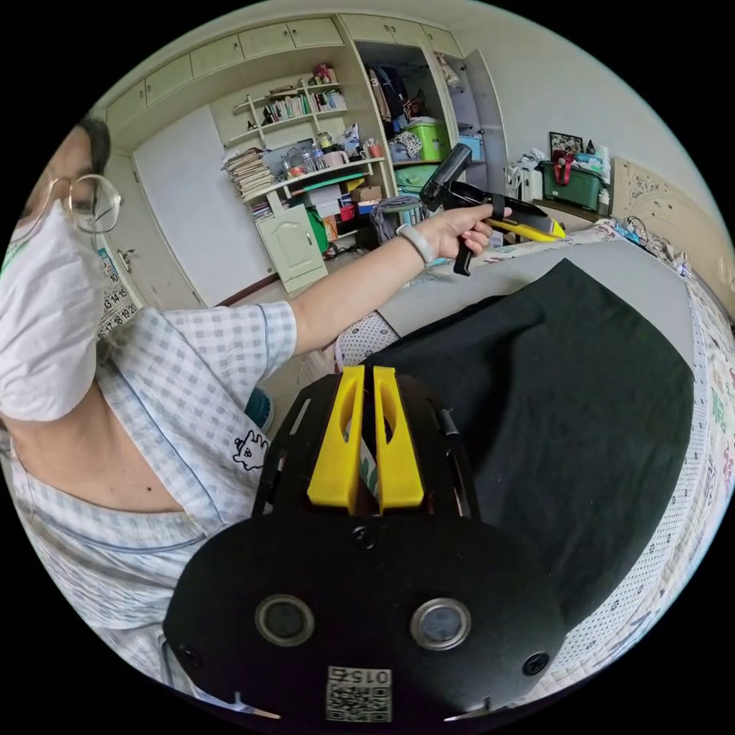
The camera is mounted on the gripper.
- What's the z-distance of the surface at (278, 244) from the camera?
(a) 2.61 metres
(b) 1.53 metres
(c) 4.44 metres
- b
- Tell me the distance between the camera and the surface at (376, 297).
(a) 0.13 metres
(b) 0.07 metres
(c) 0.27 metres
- c
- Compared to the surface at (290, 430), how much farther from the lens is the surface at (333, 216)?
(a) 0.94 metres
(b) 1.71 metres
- b
